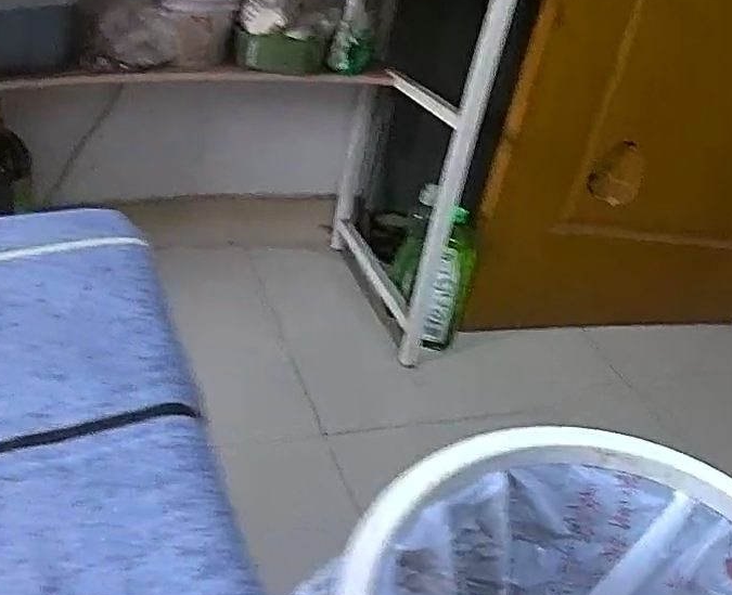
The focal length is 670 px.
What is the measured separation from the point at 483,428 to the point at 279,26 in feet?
2.254

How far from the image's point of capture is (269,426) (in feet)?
2.910

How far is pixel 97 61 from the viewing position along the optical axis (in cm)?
92.3

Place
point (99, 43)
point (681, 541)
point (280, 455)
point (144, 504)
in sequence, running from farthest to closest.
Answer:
point (99, 43)
point (280, 455)
point (681, 541)
point (144, 504)

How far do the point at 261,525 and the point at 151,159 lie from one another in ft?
2.430

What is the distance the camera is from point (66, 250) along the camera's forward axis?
347 mm

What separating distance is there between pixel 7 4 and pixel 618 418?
1164mm

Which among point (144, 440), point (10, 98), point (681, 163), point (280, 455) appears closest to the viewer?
point (144, 440)

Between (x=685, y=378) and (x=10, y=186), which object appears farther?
(x=685, y=378)

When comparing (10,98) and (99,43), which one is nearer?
(99,43)

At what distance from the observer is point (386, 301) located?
1102 millimetres

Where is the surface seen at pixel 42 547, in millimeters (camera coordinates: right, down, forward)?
(-106, 72, 184)

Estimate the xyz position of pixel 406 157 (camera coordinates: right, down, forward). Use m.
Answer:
(0.062, -0.239, 1.120)

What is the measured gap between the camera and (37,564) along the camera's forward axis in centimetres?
17.9

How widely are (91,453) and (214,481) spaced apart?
4.8cm

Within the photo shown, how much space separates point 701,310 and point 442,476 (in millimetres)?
1310

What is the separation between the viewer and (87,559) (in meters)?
0.184

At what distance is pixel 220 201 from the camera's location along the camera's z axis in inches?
50.46

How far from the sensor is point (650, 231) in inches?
46.55

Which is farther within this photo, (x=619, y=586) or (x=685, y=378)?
(x=685, y=378)

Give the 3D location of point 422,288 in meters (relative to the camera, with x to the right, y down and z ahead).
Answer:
(0.083, -0.013, 0.995)

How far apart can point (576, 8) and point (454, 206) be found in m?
0.358

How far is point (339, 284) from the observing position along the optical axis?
124.0 cm
